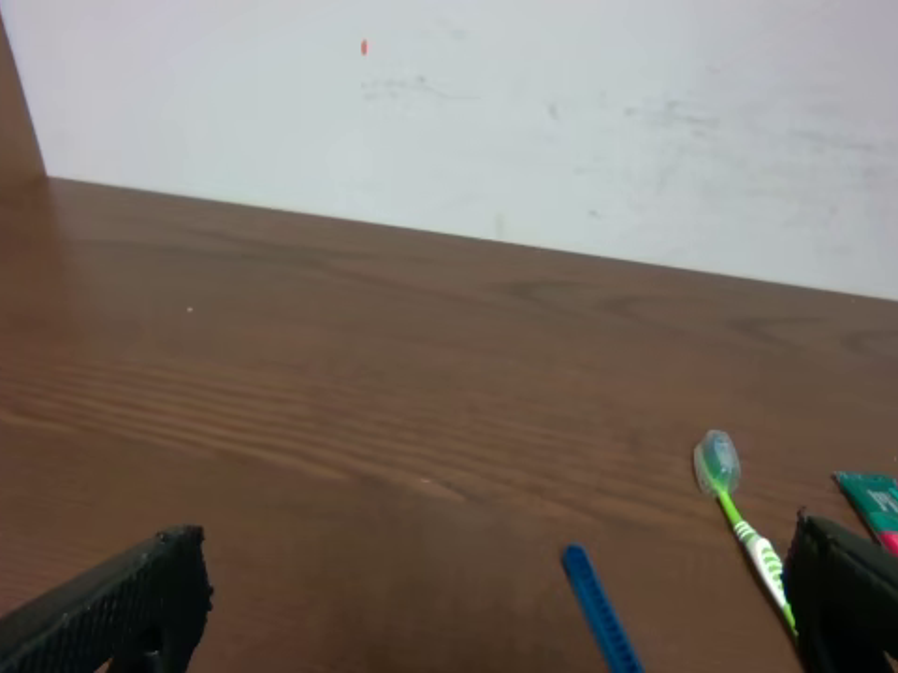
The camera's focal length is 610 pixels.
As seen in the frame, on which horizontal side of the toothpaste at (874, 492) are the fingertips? Left
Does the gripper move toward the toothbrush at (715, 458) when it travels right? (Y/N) Y
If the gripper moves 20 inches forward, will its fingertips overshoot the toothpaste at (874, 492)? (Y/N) Y
